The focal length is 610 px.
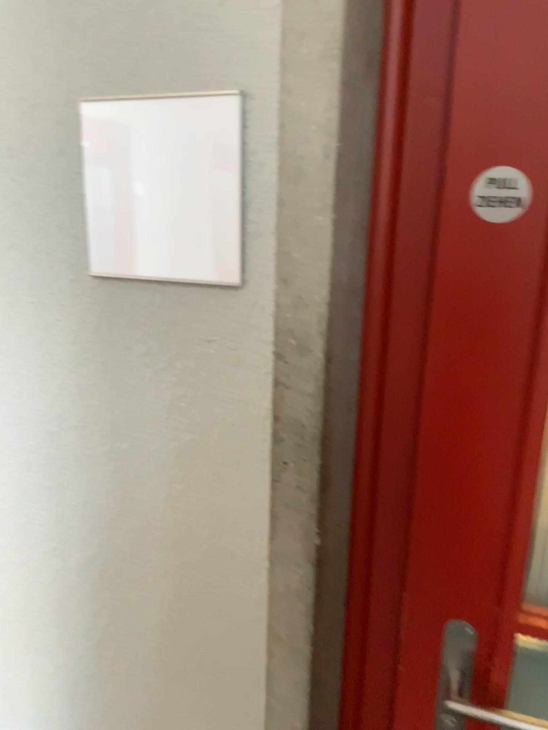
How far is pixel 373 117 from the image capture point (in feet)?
2.12

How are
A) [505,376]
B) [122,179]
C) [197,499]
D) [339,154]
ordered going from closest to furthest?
[339,154], [505,376], [122,179], [197,499]

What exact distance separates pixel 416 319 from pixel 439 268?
0.07m

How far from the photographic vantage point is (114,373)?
0.82m

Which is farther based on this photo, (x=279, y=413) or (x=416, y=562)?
(x=416, y=562)

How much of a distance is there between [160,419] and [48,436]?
0.19 m

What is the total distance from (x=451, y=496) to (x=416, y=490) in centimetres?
5

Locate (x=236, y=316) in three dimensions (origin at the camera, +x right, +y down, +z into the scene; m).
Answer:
(-0.04, -0.05, 0.73)

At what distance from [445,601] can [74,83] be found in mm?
801

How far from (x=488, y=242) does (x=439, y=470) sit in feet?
0.92

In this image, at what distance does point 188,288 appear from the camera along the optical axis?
2.46 ft

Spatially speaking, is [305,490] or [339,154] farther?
[305,490]

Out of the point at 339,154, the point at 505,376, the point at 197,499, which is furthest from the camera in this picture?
the point at 197,499

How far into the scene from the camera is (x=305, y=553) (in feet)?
2.41

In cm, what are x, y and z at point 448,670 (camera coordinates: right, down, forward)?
(23, 41, 79)

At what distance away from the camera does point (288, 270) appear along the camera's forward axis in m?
0.67

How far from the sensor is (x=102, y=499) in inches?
34.4

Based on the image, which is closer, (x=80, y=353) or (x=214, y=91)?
(x=214, y=91)

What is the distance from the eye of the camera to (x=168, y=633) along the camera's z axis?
0.89 metres

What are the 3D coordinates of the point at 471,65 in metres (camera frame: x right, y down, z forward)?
(0.21, -0.30, 0.63)

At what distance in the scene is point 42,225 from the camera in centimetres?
80

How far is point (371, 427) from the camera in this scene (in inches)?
30.4

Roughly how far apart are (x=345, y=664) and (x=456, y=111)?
2.42ft
